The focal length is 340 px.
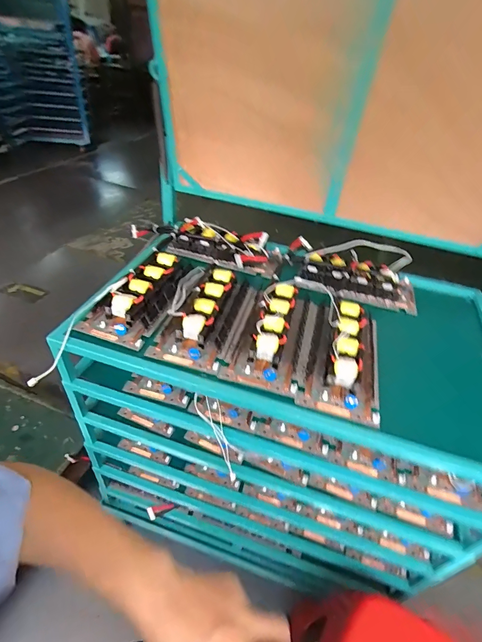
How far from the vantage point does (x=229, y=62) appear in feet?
2.90

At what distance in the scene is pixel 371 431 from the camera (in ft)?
1.80

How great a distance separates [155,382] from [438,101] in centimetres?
88.6

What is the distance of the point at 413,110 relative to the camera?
0.78 metres

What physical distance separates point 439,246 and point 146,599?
90.5 centimetres

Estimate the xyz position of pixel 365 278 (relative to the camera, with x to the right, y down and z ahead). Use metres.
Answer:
(0.300, -0.102, 0.830)

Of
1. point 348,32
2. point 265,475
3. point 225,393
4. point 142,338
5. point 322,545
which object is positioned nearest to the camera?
point 225,393

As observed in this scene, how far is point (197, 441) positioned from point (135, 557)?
1.590 ft

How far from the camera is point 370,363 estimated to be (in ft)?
2.03

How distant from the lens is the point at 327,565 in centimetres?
87.3

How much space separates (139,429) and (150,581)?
53.6 centimetres

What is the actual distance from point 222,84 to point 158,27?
0.26 meters

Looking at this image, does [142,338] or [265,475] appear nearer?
[142,338]

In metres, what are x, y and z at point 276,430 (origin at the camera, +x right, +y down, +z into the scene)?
(0.069, 0.211, 0.662)

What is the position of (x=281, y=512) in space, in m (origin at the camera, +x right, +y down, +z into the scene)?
(0.093, 0.444, 0.797)

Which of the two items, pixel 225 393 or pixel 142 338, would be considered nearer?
pixel 225 393

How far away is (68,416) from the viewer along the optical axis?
1118mm

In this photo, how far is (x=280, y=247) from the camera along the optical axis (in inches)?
38.58

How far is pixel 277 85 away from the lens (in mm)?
1024

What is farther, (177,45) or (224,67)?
(224,67)

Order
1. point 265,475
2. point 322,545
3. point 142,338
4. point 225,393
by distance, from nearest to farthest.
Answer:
1. point 225,393
2. point 142,338
3. point 265,475
4. point 322,545

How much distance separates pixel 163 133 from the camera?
82.8 centimetres

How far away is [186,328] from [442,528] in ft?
2.01
